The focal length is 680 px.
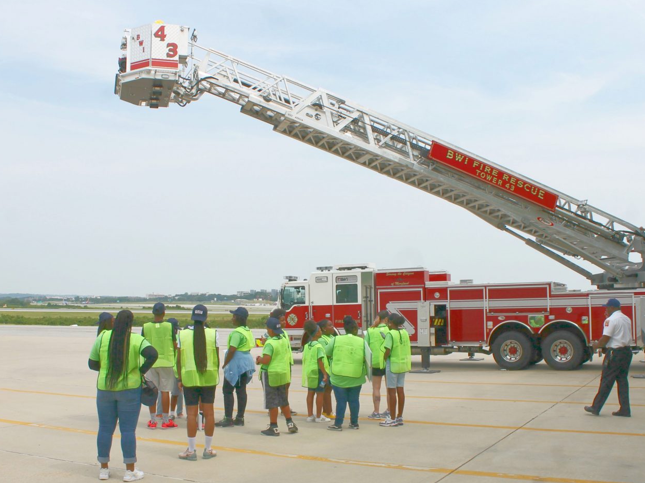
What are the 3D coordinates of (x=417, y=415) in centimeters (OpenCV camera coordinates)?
(152, 278, 1073)

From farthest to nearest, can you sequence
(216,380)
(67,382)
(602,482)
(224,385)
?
(67,382)
(224,385)
(216,380)
(602,482)

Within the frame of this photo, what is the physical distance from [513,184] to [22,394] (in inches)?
475

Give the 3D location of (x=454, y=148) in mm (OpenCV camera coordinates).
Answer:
(3269, -2287, 16622)

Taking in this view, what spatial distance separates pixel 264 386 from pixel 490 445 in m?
3.14

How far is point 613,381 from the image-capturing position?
10.2m

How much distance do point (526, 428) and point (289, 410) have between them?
3354mm

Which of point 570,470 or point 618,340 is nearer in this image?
point 570,470

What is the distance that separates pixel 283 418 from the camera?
34.9 feet

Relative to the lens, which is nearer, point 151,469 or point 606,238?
point 151,469

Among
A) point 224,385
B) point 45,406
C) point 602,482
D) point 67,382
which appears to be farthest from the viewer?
point 67,382

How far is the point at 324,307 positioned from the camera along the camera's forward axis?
19857 mm

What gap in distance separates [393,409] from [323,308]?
397 inches

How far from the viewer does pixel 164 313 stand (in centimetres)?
956

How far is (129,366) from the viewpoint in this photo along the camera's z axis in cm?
696

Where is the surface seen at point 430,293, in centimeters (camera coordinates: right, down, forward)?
(298, 142, 1847)

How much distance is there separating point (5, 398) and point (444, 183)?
35.5 ft

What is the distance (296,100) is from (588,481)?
12.4 m

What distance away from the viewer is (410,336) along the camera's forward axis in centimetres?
1812

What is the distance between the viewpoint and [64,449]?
849 cm

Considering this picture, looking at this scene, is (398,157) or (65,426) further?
(398,157)

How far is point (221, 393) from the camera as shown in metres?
13.8

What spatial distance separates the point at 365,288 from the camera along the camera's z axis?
1949cm
